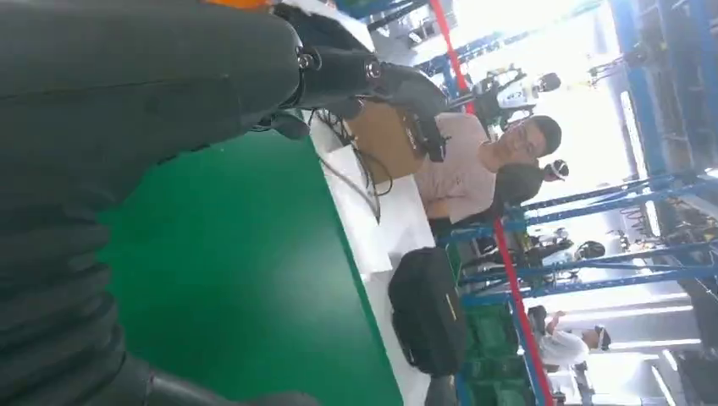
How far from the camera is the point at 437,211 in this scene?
1526 millimetres

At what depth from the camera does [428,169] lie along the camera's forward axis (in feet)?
4.916

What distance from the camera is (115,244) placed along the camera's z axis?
0.322m
